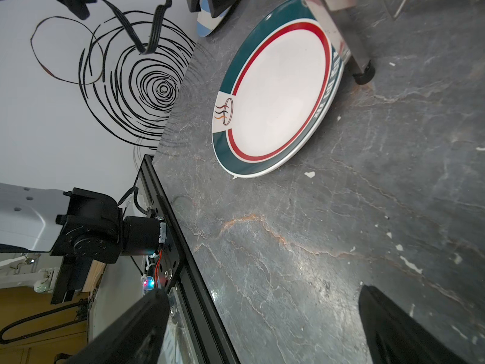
Query: The green-rimmed plate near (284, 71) - up or down from the gripper axis in the wrist image?
1. up
2. down
Result: 1
Query: left or right of the jaws: the green-rimmed plate
1. right
2. left
Result: 1
Query: What's the approach distance from the fingertips to the green-rimmed plate?
1. 8.1 in
2. 4.7 in
Result: 1
